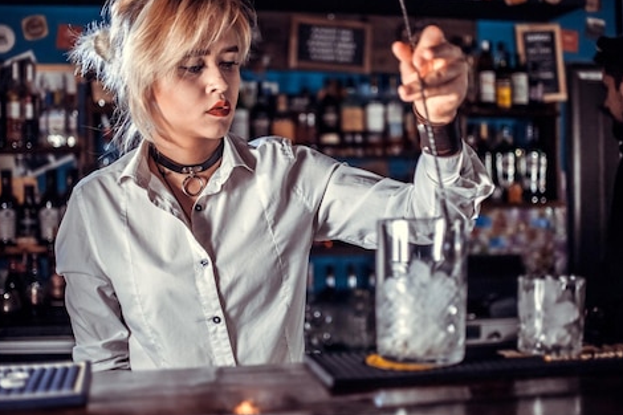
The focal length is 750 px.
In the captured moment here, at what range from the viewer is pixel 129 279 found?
1.55 m

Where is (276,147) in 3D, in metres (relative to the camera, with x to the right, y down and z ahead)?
(-0.08, -0.13, 1.70)

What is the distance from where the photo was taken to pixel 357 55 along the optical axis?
423 cm

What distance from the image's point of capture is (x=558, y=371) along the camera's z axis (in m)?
1.05

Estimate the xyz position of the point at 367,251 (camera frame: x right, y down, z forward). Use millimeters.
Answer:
(310, 241, 4147)

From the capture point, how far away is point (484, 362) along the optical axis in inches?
42.7

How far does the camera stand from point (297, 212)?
65.7 inches

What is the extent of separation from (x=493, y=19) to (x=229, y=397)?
13.0ft

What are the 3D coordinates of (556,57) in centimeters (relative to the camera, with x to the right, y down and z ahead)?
(145, -89, 447)

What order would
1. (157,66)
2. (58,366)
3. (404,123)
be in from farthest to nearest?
(404,123), (157,66), (58,366)

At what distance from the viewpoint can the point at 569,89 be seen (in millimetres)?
4644

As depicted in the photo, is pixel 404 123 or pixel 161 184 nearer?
pixel 161 184

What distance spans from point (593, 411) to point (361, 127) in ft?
10.7

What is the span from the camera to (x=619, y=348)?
1.17 meters

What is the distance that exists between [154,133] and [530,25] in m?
3.40

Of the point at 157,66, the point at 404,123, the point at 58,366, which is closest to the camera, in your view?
the point at 58,366

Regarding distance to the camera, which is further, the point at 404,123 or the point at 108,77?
the point at 404,123

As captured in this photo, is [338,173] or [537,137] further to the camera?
[537,137]

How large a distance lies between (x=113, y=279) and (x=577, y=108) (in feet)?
12.3

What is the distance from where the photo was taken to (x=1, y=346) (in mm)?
3436

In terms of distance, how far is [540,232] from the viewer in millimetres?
4610

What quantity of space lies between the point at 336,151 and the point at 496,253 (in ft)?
3.92

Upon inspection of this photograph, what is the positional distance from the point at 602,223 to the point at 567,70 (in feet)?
3.16
